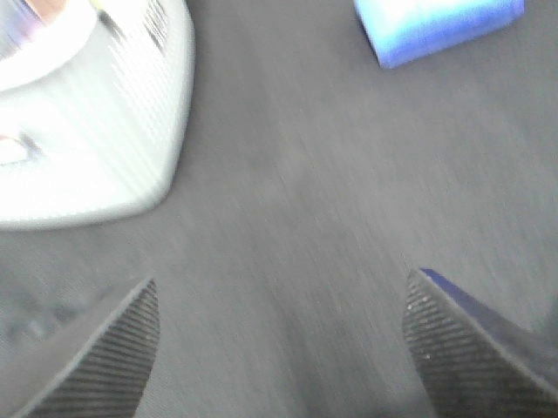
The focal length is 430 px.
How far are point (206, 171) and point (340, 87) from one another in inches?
7.44

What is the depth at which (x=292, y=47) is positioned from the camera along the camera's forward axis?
576 mm

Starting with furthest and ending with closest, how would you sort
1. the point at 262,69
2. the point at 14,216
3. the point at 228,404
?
1. the point at 262,69
2. the point at 14,216
3. the point at 228,404

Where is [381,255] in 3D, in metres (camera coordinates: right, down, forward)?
(0.092, 0.058, 0.383)

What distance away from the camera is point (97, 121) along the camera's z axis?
331 millimetres

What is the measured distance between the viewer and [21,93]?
0.957 ft

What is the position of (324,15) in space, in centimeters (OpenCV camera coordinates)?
(6.6, -24.4, 60.3)

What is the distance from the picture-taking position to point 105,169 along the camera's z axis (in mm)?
366

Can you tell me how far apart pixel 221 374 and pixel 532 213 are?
0.30m

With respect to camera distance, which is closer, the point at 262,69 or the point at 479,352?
the point at 479,352

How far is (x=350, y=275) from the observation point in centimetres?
37.7

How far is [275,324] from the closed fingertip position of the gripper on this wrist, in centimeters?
25.6

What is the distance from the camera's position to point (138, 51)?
37.7cm

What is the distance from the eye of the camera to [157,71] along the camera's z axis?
1.364ft

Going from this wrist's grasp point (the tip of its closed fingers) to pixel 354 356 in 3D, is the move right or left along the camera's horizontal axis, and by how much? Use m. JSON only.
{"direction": "right", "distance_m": 0.060}

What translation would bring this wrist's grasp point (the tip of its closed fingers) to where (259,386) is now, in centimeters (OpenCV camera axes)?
(-1.4, 12.1, 21.6)

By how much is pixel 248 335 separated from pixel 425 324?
0.28 meters

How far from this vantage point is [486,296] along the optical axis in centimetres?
34.7

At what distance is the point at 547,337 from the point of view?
1.059ft

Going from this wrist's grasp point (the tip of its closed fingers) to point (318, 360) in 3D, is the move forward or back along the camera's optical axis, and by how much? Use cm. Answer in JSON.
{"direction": "forward", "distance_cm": 22.0}

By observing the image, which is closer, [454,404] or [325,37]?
[454,404]

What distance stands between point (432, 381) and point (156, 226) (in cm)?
37.6

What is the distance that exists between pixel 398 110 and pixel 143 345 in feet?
1.40

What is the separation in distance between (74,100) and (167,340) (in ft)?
0.69

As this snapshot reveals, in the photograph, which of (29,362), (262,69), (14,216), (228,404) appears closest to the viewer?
(29,362)

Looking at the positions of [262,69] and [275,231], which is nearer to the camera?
[275,231]

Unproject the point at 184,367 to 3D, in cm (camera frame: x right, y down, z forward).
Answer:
(-7.6, 14.6, 35.5)
